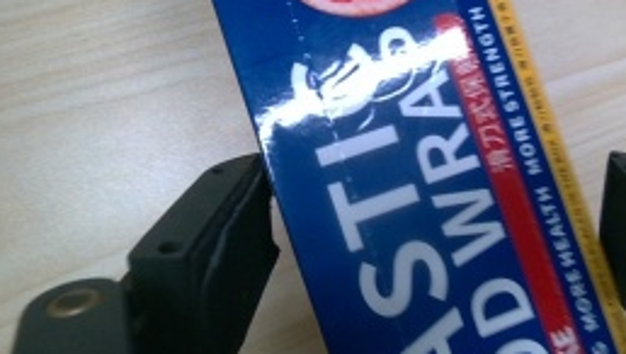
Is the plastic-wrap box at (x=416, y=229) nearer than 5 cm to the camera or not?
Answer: no
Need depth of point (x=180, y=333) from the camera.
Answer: ~7 cm
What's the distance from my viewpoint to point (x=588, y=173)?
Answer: ~14 cm
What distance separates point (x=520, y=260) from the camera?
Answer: ~8 cm
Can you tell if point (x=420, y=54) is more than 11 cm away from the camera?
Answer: no
